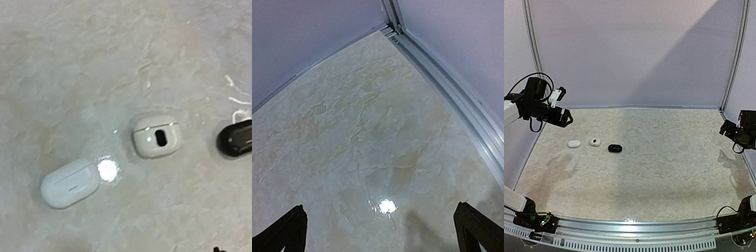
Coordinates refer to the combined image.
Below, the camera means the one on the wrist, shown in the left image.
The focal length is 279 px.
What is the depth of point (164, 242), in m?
0.286
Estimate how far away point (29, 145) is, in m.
0.320
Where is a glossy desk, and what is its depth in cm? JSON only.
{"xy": [36, 83], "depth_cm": 34.2}
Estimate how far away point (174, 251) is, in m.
0.282
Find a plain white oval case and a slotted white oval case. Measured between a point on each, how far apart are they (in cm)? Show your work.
Plain white oval case: at (71, 184), depth ≈ 28.6 cm
Slotted white oval case: at (157, 137), depth ≈ 29.6 cm
Difference in the image plane ≈ 10.5 cm
Depth difference = 29.6 - 28.6 = 1.0 cm
Distance = √(difference in the image plane² + depth difference²) = √(10.5² + 1.0²) = 10.5 cm
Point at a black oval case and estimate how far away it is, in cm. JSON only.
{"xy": [241, 137], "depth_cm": 29.5}
